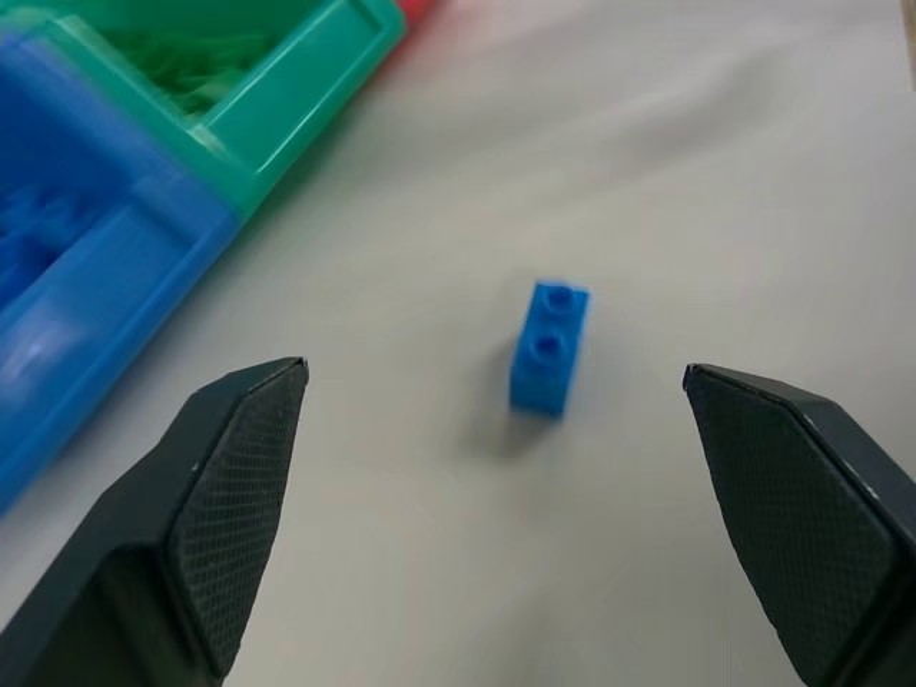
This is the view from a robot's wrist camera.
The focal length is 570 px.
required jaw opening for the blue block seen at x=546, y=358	0.016 m
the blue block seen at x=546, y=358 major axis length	0.037 m
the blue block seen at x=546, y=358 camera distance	0.151 m
